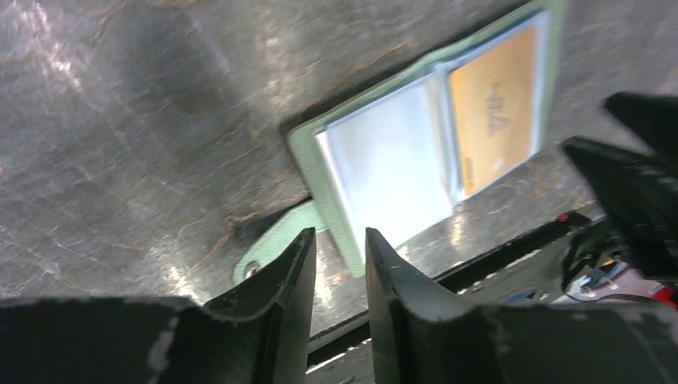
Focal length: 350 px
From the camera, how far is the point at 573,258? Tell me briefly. Estimated at 14.1 inches.
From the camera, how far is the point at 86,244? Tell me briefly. Estimated at 5.3 inches.
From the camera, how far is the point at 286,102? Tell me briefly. Estimated at 5.7 inches.
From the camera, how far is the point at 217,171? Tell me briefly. Estimated at 5.7 inches.
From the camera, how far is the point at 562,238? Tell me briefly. Estimated at 13.2 inches.
